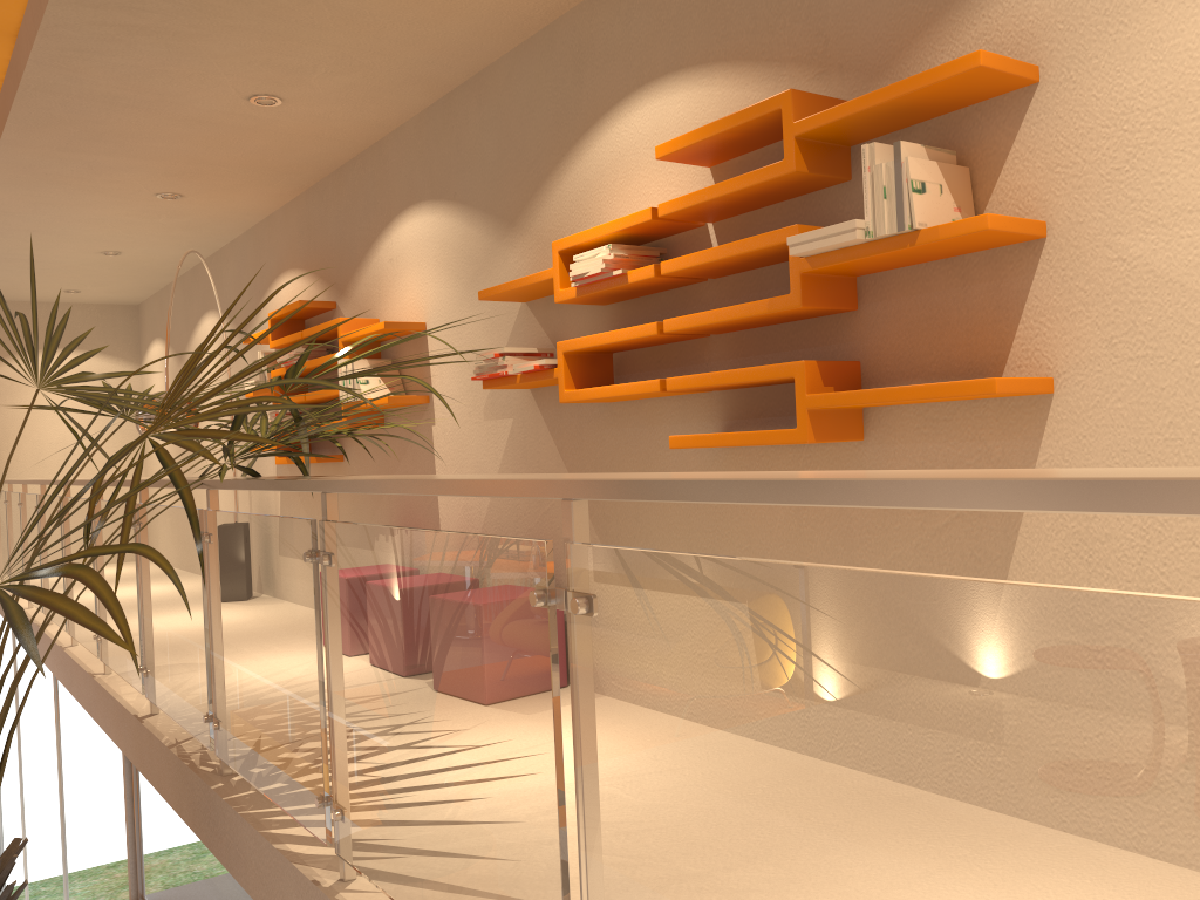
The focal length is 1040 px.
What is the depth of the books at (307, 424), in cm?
607.8
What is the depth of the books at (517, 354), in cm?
410.6
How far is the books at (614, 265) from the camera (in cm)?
350.8
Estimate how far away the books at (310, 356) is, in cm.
609.6
